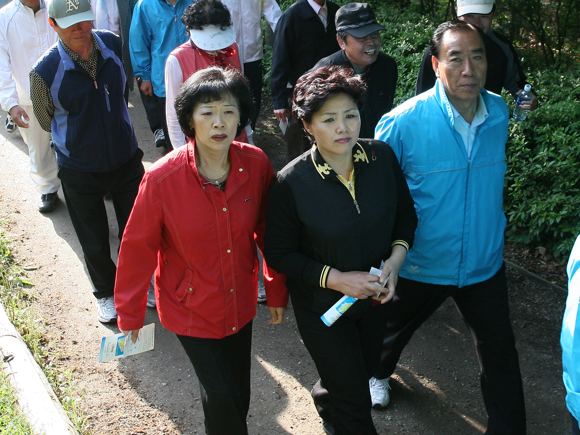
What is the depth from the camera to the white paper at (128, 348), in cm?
343.6
